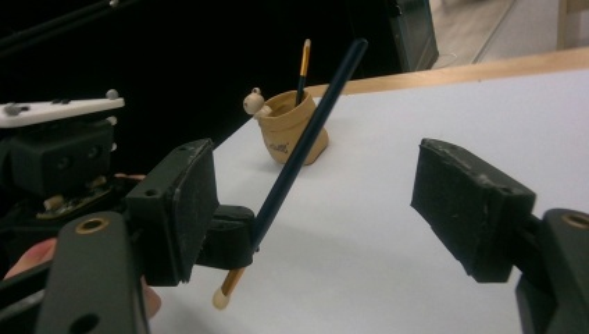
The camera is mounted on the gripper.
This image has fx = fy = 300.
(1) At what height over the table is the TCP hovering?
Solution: ~14 cm.
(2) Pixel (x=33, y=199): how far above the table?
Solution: ~16 cm.
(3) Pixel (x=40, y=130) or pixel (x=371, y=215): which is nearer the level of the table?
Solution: Pixel (x=371, y=215).
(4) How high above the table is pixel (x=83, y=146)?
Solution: ~17 cm.
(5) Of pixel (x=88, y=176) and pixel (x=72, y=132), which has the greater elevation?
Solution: Pixel (x=72, y=132).
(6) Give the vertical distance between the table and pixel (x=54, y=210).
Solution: ~15 cm.
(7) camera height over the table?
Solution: ~20 cm.
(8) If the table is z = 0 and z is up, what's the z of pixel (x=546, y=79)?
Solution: ~0 cm.
